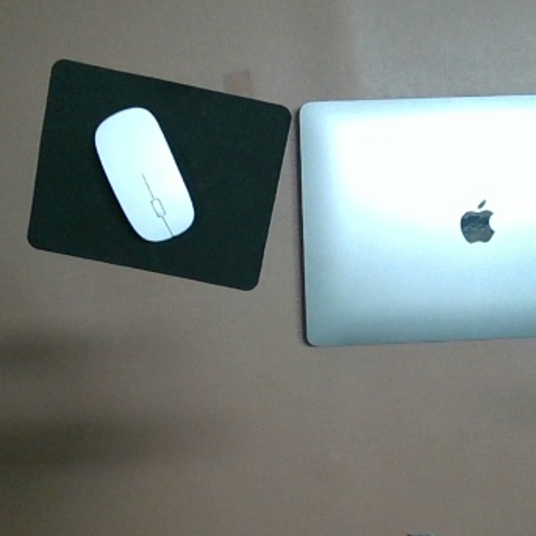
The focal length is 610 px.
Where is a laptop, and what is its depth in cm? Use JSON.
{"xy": [468, 217], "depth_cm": 52.8}
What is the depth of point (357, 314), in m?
0.540
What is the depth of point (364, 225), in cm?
52.7
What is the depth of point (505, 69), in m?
0.515
